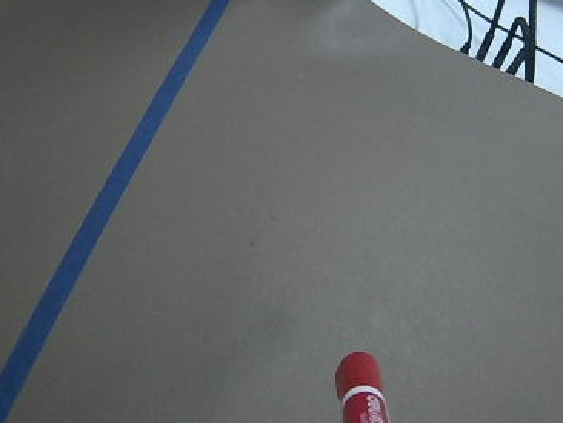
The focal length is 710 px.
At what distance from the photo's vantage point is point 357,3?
1.602 ft

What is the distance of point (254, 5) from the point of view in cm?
46.1

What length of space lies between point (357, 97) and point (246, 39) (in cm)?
7.7

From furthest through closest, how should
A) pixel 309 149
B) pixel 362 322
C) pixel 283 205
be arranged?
pixel 309 149, pixel 283 205, pixel 362 322

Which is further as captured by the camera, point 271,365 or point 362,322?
point 362,322

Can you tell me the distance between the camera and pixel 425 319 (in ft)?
1.213

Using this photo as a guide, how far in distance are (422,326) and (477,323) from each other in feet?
0.110

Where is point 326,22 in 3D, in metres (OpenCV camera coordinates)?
(0.030, -0.126, 0.474)

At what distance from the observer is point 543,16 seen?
74.5 cm

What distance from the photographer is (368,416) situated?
205 mm

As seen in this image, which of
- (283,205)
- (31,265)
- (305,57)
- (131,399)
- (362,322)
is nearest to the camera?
(131,399)

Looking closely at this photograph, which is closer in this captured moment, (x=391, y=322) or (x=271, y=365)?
(x=271, y=365)

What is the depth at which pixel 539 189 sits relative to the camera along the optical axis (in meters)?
0.446

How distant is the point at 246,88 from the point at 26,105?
0.396 ft

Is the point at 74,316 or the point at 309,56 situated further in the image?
the point at 309,56

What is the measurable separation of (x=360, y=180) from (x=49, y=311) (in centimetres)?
18.2

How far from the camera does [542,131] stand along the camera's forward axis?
1.571ft

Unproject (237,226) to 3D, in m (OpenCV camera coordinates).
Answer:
(-0.022, 0.008, 0.369)

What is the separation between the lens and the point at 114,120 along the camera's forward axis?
385 mm

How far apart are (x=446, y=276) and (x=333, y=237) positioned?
0.068m

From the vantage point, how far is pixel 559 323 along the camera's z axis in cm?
39.2

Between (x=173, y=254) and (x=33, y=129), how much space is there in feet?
0.315

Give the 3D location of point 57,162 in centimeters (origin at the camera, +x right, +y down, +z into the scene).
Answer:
(-11.0, -2.4, 36.2)
